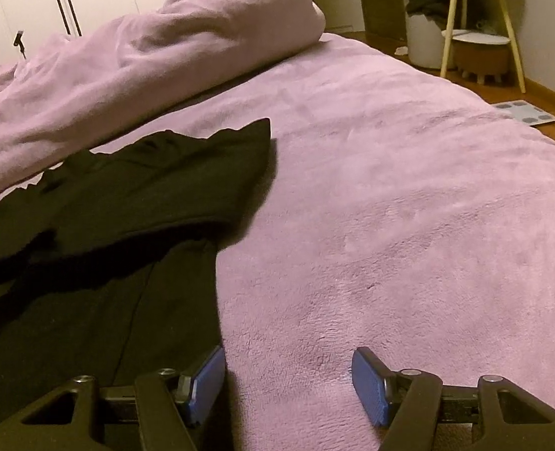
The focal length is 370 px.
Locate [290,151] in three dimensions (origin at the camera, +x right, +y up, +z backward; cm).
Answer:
(1.1, 6.5, -32.4)

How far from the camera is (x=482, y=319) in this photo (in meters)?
0.144

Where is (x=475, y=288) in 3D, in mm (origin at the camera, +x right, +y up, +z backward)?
(95, -28, -159)

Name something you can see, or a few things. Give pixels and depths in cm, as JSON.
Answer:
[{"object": "purple bed cover", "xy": [433, 189], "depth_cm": 23.0}]

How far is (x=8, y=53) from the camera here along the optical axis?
1.648 metres

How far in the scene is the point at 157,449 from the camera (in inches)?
2.26

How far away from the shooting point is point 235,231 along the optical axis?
243 millimetres

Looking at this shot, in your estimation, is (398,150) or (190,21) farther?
(190,21)

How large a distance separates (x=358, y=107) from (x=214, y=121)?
6.47 inches

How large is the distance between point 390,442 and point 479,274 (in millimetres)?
135

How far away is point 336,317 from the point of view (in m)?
0.166

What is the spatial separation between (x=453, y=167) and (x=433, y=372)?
0.169 metres

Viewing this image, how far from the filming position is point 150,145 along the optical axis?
0.383 meters

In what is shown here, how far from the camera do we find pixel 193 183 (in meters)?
0.284

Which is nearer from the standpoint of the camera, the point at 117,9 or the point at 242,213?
the point at 242,213

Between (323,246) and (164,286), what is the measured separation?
0.095 m

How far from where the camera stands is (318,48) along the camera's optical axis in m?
0.631

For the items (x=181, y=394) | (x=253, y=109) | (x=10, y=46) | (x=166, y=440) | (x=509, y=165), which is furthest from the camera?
(x=10, y=46)
